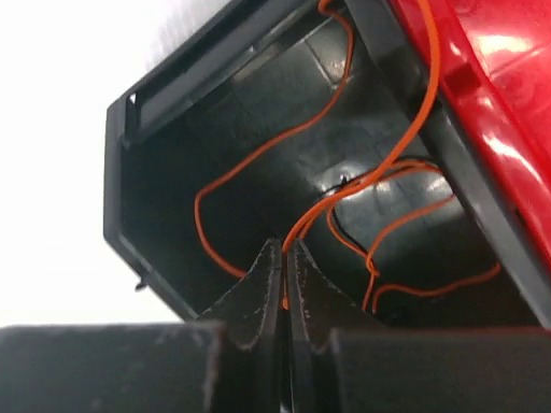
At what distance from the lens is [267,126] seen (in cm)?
19.8

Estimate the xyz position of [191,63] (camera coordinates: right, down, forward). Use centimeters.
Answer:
(-3.3, -5.5, 16.1)

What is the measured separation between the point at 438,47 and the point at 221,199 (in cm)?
12.9

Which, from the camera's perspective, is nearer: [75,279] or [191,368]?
[191,368]

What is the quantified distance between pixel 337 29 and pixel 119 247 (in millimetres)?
120

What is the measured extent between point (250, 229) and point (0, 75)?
15.8cm

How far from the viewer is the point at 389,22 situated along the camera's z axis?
10.1cm

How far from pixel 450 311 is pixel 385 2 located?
0.526ft

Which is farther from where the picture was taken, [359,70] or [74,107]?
[74,107]

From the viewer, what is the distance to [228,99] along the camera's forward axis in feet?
0.645

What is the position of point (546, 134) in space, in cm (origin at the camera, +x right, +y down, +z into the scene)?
(11.2, -3.0, 16.8)

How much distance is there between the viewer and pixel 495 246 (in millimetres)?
118

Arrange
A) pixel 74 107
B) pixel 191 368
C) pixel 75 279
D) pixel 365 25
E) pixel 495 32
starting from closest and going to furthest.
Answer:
pixel 191 368, pixel 365 25, pixel 495 32, pixel 74 107, pixel 75 279

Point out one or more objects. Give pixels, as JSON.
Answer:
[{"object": "single orange cable", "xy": [435, 58]}]

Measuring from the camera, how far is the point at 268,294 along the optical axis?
9.3cm

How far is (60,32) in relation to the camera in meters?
0.204

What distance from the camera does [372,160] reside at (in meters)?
0.192

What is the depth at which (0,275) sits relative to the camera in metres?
0.311
